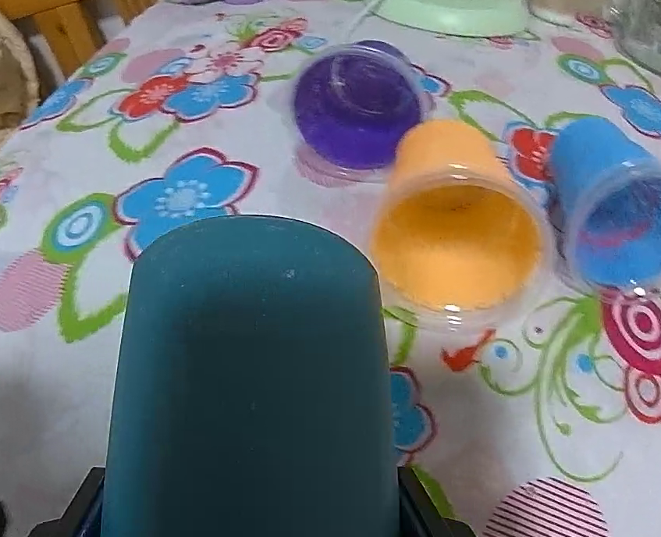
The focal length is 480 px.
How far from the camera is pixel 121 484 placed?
78 mm

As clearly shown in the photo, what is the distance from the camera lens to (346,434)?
0.085m

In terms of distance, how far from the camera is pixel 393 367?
19.9 cm

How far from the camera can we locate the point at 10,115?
643 millimetres

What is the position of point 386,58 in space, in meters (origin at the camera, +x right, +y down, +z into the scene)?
(0.031, -0.107, 0.229)

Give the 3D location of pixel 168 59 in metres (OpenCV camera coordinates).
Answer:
(-0.143, -0.203, 0.407)

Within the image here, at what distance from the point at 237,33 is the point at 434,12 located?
188 millimetres

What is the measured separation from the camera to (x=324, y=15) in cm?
44.5

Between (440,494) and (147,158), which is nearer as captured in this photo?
(440,494)

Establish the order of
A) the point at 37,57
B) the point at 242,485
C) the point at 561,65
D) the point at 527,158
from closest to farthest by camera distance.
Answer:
the point at 242,485, the point at 527,158, the point at 561,65, the point at 37,57

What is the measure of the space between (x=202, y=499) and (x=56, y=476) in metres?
0.145

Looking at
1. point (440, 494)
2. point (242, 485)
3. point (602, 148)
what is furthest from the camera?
point (602, 148)

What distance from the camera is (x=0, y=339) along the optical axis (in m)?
0.217

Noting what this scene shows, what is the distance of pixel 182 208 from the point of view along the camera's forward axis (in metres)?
0.268

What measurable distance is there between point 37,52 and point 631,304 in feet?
2.931

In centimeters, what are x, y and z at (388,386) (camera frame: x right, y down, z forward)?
(1.3, 2.5, 10.1)

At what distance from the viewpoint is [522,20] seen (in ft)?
1.373

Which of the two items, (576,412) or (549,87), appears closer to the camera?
(576,412)

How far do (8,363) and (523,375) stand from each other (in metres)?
0.253

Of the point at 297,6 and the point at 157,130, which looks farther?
the point at 297,6

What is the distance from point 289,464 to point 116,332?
169 mm

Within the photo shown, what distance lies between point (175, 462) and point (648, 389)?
8.27 inches

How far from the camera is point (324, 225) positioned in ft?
0.827
